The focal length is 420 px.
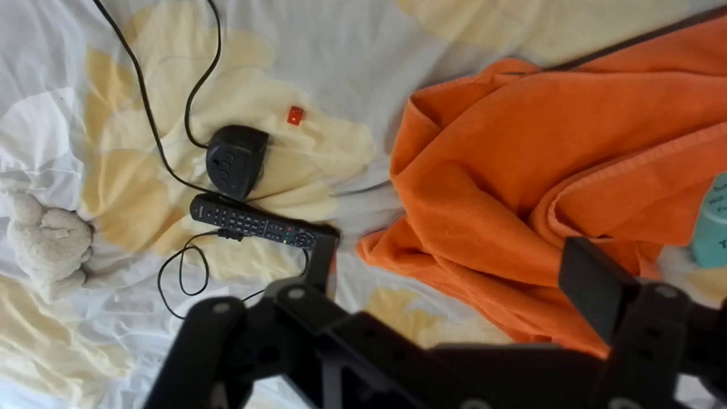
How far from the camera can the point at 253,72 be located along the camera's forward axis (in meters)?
0.479

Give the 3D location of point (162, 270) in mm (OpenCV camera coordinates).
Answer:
(-340, 108, 696)

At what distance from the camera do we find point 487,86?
442mm

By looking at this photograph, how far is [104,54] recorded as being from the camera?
19.17 inches

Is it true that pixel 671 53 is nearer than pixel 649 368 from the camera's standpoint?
No

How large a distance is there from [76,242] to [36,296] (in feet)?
0.775

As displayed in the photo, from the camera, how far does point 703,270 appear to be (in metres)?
0.568

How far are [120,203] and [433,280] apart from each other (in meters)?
0.482

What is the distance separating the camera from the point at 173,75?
497 mm

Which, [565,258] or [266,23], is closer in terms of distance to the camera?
[565,258]

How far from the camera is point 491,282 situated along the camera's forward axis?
0.520 meters

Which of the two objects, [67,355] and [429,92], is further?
[67,355]

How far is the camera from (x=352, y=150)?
0.521 m

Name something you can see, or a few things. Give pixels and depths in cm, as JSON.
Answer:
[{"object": "orange cloth", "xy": [482, 165], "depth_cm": 46.2}, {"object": "alarm clock", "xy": [235, 161], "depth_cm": 52.2}, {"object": "long black remote", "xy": [258, 222], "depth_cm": 59.1}, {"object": "plush toy", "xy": [50, 242], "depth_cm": 62.4}, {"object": "small red die", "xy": [295, 115], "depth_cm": 49.2}]

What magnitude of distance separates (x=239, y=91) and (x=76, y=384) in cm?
82.3

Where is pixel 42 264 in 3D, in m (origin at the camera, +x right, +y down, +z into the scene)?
(-0.491, 0.089, 0.632)

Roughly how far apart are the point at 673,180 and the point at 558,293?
18.4cm

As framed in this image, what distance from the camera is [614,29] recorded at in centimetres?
40.9
